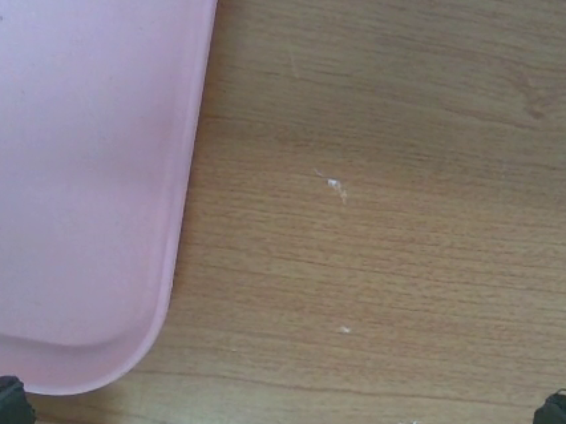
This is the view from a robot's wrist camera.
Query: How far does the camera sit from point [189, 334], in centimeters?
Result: It's roughly 16.9 cm from the lens.
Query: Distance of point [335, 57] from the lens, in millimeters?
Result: Point [335, 57] sits about 168 mm away.
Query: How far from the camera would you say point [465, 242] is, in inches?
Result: Depth: 6.6 in.
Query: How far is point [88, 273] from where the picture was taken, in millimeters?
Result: Close to 166 mm.
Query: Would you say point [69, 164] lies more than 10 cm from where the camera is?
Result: Yes
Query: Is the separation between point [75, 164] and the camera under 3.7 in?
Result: No
